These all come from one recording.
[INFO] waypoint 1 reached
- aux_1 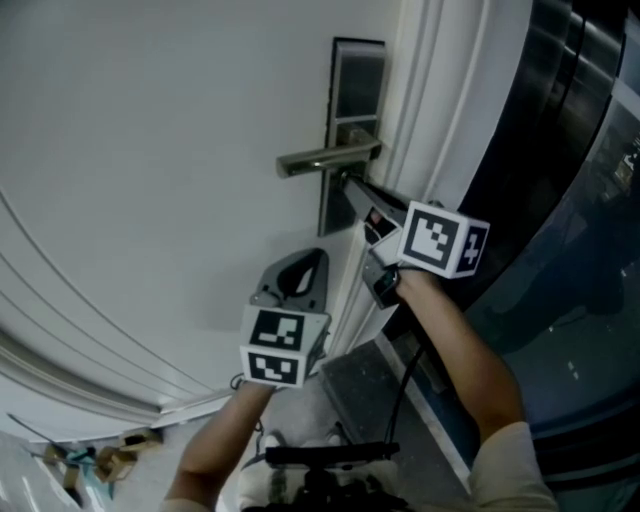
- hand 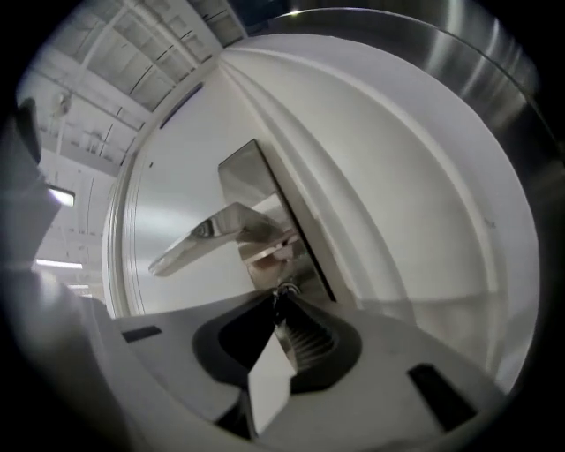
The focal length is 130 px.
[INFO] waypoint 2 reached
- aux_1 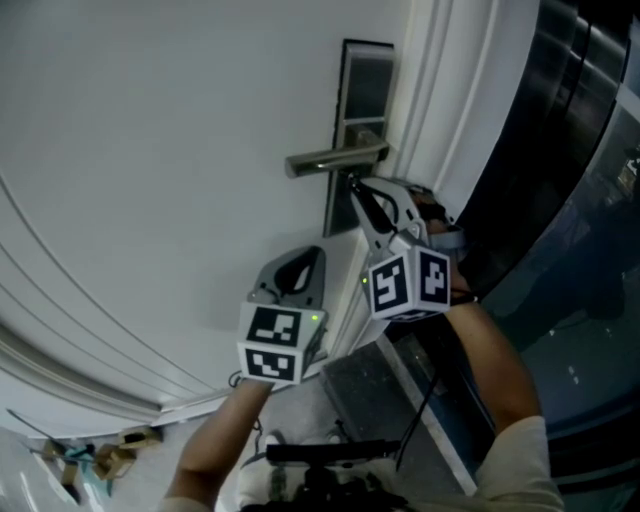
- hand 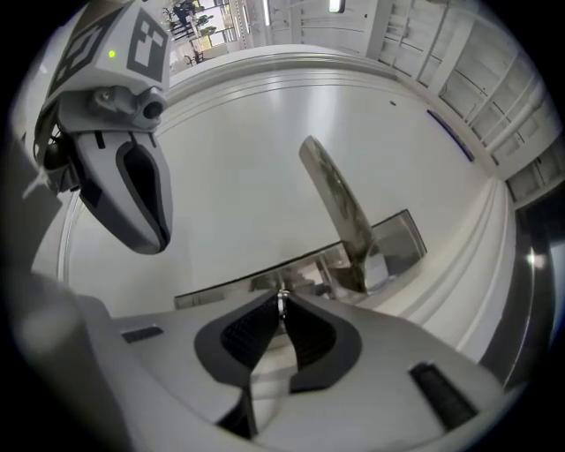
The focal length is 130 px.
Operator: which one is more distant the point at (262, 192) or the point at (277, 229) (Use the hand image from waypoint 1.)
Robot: point at (262, 192)
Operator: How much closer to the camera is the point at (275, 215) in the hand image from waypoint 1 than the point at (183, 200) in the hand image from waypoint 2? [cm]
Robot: 4.5
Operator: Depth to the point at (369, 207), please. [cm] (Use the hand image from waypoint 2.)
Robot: 15.6
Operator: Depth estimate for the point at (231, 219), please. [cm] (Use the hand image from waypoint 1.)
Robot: 8.7
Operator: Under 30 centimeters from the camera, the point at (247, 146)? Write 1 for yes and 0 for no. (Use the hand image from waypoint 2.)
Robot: 1
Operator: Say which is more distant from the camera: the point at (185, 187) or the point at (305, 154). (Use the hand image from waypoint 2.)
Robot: point at (185, 187)
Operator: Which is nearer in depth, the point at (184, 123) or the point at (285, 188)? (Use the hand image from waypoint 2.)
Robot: point at (285, 188)
